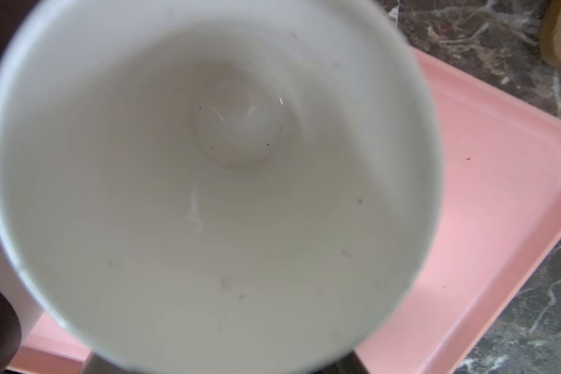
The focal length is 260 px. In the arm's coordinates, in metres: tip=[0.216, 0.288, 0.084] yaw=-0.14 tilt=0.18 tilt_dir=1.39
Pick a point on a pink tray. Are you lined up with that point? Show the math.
Pink tray: at (522, 162)
Going straight down, the gripper lands at: (251, 216)
Offset right in the image ≈ 0.159 m
Offset up in the image ≈ 0.033 m
Image right, in the arm's axes = (cos(yaw), sin(yaw)) = (cos(-0.14), sin(-0.14)) = (0.990, -0.140)
Image up, in the arm's axes = (-sin(yaw), cos(yaw)) = (0.140, 0.990)
Move = offset right × image right + offset up × image up = 0.159 × (0.990, -0.140) + 0.033 × (0.140, 0.990) = (0.162, 0.010) m
New position = tip + move = (0.216, 0.288) + (0.162, 0.010) = (0.378, 0.298) m
Distance to move = √(0.162² + 0.010²) = 0.162 m
Lined up (within 0.02 m)? 0.162 ≥ 0.02, so no
